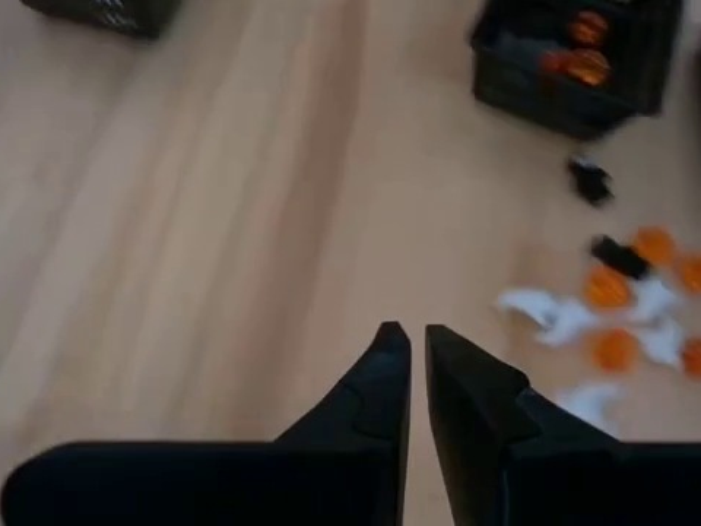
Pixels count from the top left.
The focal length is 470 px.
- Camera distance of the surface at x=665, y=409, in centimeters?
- Around 23.9 centimeters.
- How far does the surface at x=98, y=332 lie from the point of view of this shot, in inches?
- It's 9.8 inches away.
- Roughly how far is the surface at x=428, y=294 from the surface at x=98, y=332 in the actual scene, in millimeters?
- Around 173 millimeters.
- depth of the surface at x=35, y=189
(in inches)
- Its depth is about 10.9 inches.
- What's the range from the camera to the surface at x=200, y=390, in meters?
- Roughly 0.240 meters from the viewpoint.
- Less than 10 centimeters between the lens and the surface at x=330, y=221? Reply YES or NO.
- NO
